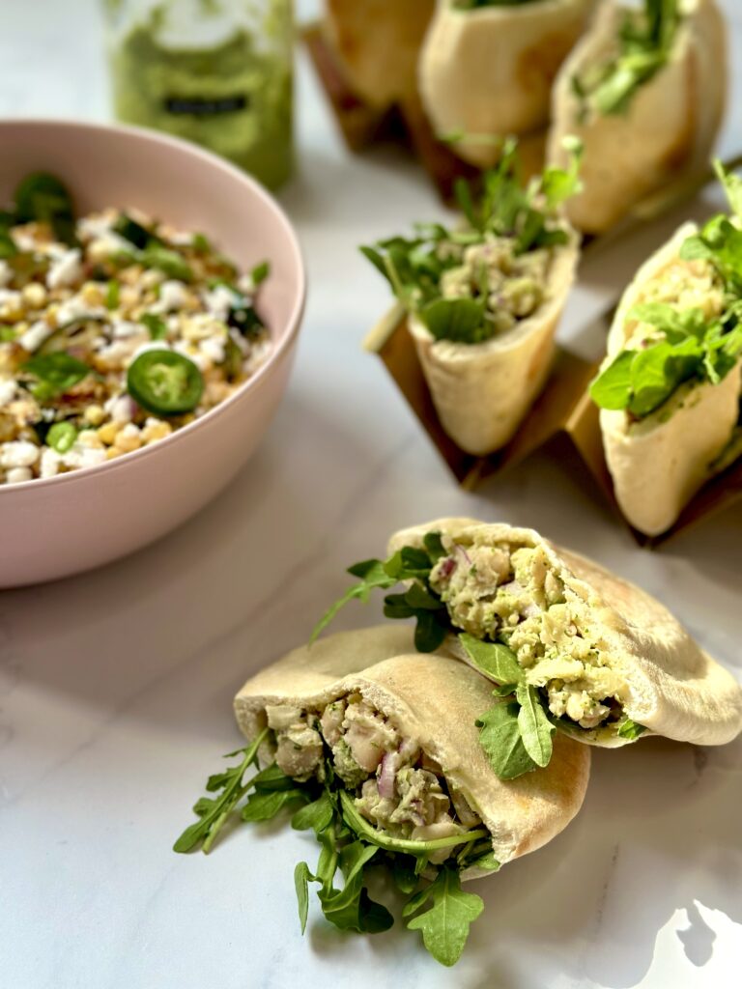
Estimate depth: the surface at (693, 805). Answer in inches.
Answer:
27.6 inches
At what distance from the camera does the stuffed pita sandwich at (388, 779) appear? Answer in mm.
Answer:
651 millimetres
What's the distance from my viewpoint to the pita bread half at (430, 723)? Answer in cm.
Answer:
65.2 centimetres
